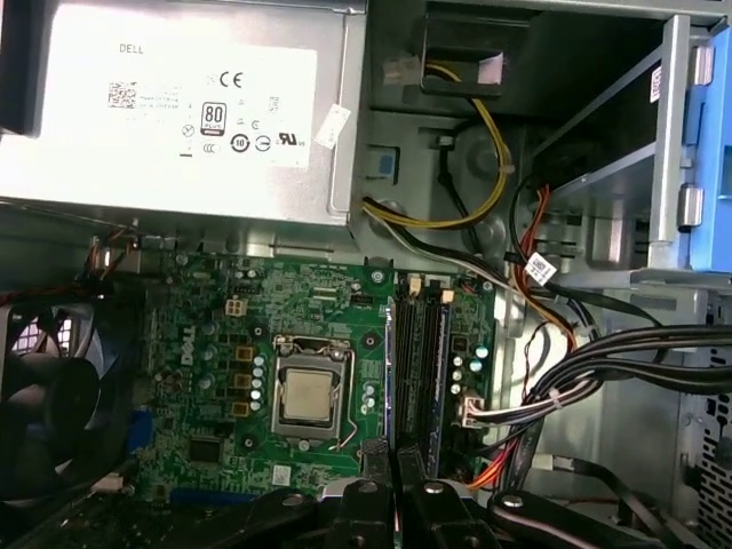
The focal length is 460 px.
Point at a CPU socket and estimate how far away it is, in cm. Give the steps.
Location: (313, 366)
Opposite edges: (308, 439), (314, 339)
Apparent size = √((314 − 308)² + (439 − 339)²) = 100 px
Real size ≈ 6.6 cm
Distance = focal length × real size / apparent size = 460 × 6.6 / 100 = 30.4 cm
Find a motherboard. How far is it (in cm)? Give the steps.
Location: (276, 357)
Opposite edges: (147, 375), (460, 395)
Apparent size = √((460 − 147)² + (395 − 375)²) = 314 px
Real size ≈ 20.7 cm
Distance = focal length × real size / apparent size = 460 × 20.7 / 314 = 30.3 cm
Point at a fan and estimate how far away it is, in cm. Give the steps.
Location: (70, 353)
Opposite edges: (70, 299), (70, 487)
Apparent size = 487 − 299 = 188 px
Real size ≈ 8.8 cm
Distance = focal length × real size / apparent size = 460 × 8.8 / 188 = 21.5 cm
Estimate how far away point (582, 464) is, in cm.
25.6
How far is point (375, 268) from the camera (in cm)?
30.1
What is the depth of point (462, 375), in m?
0.293
